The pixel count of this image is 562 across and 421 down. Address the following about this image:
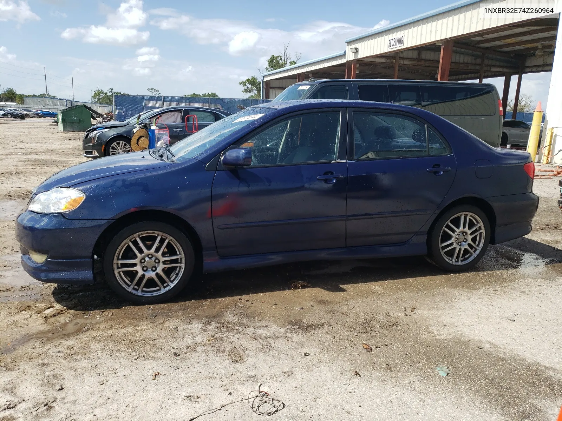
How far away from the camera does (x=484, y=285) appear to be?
4.16 m

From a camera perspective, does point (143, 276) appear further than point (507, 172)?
No

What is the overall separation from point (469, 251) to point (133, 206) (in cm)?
325

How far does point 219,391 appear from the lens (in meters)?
2.50

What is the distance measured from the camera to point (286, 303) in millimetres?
3668

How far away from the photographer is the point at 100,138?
39.0 feet

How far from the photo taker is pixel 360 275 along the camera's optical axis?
4.38 meters

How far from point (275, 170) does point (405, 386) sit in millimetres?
1954

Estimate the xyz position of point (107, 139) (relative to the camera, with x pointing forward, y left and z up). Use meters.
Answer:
(11.91, 4.72, 1.94)

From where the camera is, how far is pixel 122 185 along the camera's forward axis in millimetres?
3436

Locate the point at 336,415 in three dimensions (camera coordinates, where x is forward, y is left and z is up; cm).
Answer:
(232, -29, -108)

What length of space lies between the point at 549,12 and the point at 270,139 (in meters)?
14.6

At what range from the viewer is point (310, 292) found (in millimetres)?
3898

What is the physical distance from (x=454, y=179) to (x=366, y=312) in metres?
1.63

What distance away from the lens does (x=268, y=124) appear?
3807 mm

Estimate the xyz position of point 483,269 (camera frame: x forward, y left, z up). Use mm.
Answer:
(4582, -2124, -620)

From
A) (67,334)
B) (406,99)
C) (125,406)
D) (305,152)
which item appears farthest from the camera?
(406,99)

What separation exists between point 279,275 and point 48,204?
6.95ft

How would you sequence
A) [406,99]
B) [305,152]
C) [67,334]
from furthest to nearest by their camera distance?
[406,99] > [305,152] > [67,334]

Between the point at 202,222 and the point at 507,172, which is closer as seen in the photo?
the point at 202,222

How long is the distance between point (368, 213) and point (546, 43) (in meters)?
23.7

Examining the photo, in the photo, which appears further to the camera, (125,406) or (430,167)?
(430,167)

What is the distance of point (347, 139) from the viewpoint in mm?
3975
